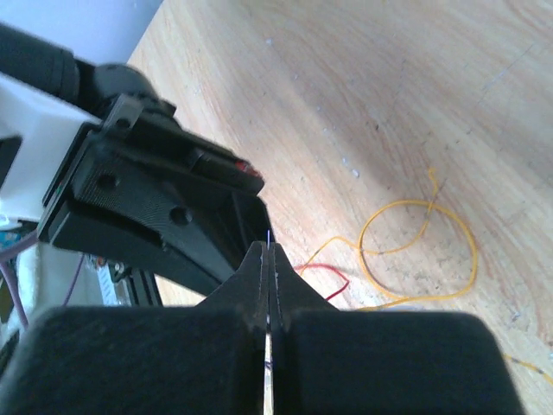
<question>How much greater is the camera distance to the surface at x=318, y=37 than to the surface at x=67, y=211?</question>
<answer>About 7.8 inches.</answer>
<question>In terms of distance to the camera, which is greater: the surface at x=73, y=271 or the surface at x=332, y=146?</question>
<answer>The surface at x=73, y=271.</answer>
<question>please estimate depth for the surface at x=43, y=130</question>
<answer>About 5.5 inches.</answer>
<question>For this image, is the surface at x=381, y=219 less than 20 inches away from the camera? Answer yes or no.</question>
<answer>Yes.</answer>
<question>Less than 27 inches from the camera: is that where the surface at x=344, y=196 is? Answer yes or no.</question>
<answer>Yes.</answer>
